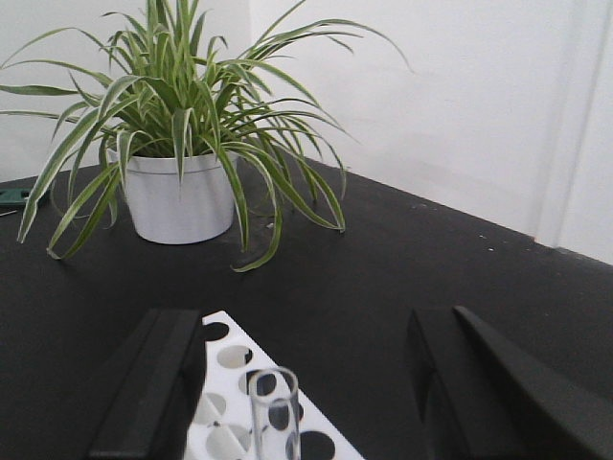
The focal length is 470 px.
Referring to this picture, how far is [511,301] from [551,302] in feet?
0.147

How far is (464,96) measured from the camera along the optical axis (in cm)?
72.3

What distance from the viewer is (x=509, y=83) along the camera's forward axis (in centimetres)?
66.5

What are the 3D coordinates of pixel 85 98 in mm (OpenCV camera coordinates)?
(-248, -130, 533)

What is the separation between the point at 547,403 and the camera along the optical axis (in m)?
0.072

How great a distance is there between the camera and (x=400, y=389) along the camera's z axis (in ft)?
1.354

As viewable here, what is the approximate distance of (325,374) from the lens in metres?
0.426

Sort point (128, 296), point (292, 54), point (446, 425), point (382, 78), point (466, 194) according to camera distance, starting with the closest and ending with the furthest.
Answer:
1. point (446, 425)
2. point (128, 296)
3. point (466, 194)
4. point (382, 78)
5. point (292, 54)

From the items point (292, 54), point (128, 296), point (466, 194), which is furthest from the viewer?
point (292, 54)

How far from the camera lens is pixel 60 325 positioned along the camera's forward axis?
48.0 cm

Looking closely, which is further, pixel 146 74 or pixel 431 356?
pixel 146 74

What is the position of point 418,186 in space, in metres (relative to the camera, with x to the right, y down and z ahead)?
(0.197, -0.050, 0.835)

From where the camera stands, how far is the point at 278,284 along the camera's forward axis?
1.844ft

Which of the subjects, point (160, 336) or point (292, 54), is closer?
point (160, 336)

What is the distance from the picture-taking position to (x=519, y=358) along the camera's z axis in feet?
0.284

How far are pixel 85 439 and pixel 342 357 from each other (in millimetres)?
398

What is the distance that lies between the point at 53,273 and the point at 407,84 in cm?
60.0

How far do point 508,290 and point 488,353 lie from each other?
516 mm

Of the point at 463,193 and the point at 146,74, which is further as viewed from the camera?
the point at 463,193

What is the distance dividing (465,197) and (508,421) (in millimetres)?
726

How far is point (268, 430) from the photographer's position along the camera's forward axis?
0.577 ft

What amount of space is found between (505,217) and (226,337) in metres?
0.541

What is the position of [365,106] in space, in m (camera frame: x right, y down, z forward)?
(0.110, -0.201, 0.882)
